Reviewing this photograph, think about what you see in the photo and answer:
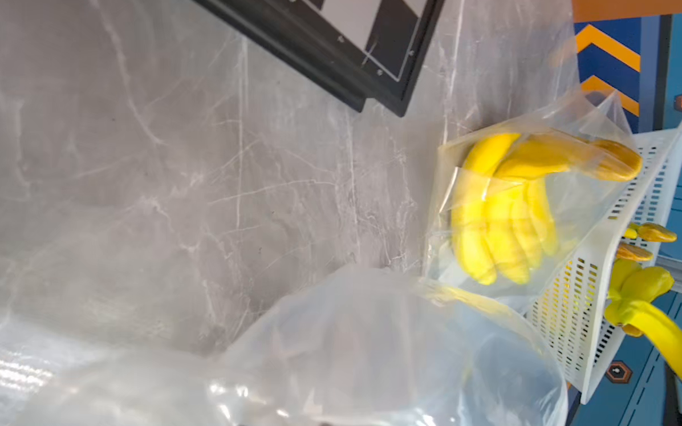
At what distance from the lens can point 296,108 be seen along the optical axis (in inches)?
9.30

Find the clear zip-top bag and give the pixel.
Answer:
(402, 397)

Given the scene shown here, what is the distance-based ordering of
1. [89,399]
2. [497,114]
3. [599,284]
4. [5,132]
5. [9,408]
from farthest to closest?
[599,284]
[497,114]
[89,399]
[9,408]
[5,132]

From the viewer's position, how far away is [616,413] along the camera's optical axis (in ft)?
2.703

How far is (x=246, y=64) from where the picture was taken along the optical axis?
204mm

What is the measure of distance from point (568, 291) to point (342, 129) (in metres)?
0.432

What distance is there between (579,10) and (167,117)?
1.756 ft

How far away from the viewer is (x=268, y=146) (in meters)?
0.227

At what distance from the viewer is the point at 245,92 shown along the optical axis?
0.681ft

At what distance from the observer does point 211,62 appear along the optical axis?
0.189 metres

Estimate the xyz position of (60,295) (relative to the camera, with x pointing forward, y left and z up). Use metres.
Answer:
(0.161, 0.132, -0.036)

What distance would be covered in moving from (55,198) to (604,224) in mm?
532

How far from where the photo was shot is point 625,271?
59.2 cm

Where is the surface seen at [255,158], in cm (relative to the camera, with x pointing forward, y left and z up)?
(22.3, 5.2, 3.0)

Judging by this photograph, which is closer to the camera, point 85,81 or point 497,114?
point 85,81

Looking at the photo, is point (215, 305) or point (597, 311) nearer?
point (215, 305)

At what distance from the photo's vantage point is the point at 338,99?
259 mm

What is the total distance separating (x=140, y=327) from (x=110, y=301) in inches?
0.92
